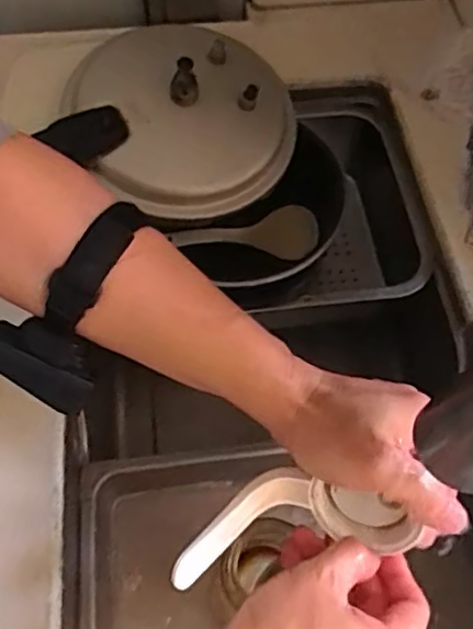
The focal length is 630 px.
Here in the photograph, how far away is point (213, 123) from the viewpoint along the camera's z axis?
64.0cm

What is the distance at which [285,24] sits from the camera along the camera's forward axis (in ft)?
2.518

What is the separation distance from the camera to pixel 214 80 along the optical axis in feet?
2.130

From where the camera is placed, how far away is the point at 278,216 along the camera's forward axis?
76.4 centimetres

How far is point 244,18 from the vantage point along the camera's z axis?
777 millimetres

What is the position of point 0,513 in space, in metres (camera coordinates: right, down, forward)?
(-0.172, 0.141, 0.491)

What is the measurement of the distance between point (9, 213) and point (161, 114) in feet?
1.077

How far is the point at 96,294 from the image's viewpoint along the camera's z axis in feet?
1.162

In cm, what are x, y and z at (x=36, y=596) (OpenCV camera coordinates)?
(-13.7, 18.9, 46.7)

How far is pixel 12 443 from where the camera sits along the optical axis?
20.27 inches

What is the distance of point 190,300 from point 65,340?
75 millimetres

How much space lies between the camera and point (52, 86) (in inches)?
28.91

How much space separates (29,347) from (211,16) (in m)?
0.545

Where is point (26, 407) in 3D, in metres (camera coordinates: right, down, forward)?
(-0.167, 0.069, 0.526)

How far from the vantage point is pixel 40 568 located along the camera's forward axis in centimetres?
47.6

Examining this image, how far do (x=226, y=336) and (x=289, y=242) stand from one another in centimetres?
40.9
